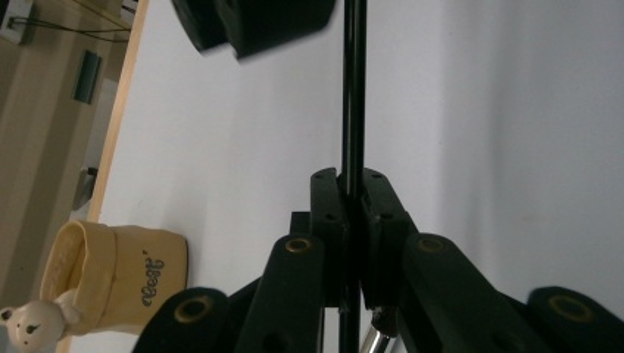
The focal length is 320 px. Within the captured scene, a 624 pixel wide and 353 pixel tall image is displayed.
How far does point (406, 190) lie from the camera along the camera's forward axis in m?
0.17

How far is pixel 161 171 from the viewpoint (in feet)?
1.05

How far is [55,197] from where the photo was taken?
120.2cm

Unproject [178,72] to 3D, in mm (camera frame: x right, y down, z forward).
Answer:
(-144, -112, 346)

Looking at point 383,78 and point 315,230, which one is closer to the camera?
point 315,230

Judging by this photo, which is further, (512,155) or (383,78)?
(383,78)

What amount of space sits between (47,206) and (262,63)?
133.4cm

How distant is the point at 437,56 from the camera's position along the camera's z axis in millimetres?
175

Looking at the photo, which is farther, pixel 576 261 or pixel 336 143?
pixel 336 143

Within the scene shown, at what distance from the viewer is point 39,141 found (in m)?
1.16

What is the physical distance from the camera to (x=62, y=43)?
1.23 metres

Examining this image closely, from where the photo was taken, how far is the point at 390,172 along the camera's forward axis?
176mm

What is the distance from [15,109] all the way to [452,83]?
4.826 feet

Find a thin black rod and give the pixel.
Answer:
(353, 88)

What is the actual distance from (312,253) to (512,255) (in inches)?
4.32

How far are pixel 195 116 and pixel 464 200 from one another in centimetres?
25.1

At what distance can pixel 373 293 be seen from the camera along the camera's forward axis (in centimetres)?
8.0

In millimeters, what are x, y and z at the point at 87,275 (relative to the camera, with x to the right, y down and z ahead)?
(-142, 64, 201)
